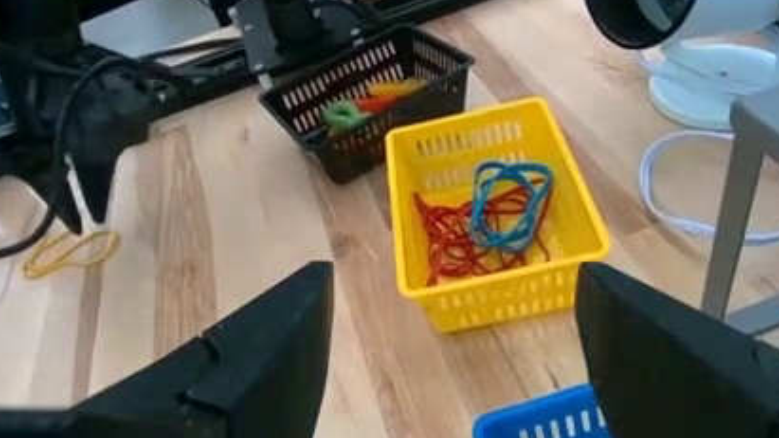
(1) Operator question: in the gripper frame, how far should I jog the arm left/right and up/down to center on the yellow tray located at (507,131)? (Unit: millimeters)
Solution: Right: 68 mm; down: 67 mm
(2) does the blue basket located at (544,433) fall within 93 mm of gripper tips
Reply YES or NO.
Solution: NO
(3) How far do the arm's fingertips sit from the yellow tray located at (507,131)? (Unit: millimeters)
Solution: Approximately 343 mm
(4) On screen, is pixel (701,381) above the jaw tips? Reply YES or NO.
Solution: NO
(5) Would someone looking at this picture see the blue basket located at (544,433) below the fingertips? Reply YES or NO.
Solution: YES
